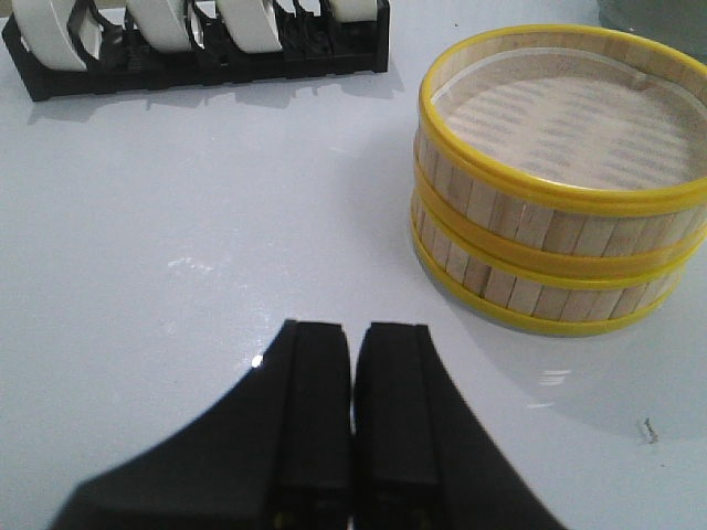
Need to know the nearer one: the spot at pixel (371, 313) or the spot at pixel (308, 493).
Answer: The spot at pixel (308, 493).
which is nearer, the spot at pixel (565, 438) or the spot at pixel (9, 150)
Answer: The spot at pixel (565, 438).
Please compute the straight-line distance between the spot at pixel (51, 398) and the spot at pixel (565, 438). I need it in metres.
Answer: About 0.336 m.
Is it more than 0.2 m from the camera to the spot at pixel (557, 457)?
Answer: Yep.
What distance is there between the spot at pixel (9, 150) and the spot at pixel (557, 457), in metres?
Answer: About 0.562 m.
